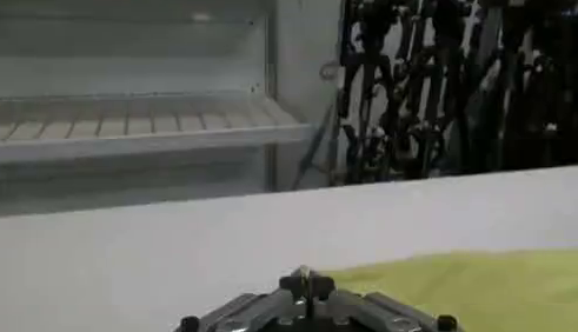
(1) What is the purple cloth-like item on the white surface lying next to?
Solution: It's yellow-green, not purple; it's by the gripper.
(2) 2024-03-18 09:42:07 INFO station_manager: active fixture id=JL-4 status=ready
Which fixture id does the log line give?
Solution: JL-4
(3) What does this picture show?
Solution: A robot gripper points over a white surface with a yellowish cloth-like item on it, with a pale shelf and a dark-patterned backdrop behind.
(4) Which one is closer up, the point at (181, 180) or the point at (518, 312)?
Solution: the point at (518, 312)
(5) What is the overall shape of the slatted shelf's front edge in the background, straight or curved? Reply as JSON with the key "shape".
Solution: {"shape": "straight"}
